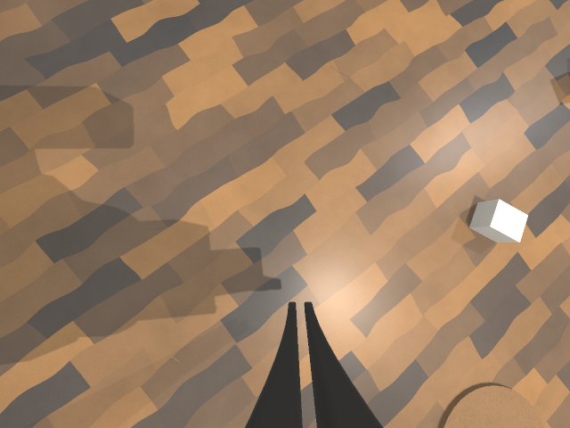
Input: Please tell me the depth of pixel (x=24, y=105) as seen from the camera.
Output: Around 0.170m
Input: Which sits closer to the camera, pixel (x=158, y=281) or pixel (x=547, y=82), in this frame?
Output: Pixel (x=158, y=281)
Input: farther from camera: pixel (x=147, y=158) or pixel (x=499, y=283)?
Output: Pixel (x=499, y=283)
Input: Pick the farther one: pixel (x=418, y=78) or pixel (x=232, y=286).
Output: Pixel (x=418, y=78)
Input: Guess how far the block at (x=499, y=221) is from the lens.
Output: Around 0.194m
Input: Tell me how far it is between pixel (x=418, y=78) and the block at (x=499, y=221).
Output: Around 0.141m
